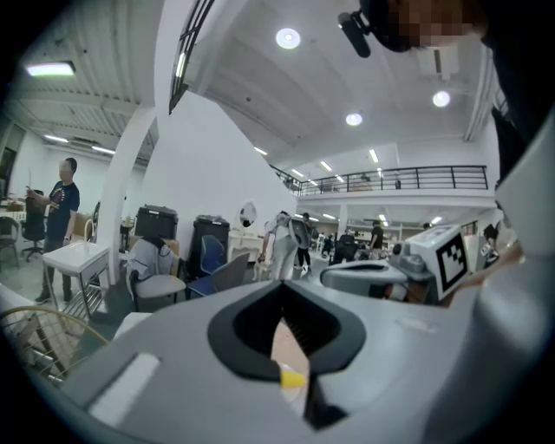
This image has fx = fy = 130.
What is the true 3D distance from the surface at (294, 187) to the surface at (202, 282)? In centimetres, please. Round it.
642 cm
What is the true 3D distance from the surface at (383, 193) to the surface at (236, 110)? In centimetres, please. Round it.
713 cm
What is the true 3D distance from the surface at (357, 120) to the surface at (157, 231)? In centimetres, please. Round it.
580 cm
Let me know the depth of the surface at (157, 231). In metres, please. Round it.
1.36 m
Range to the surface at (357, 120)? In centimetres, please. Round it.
335 cm
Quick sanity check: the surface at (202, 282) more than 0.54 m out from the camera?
yes
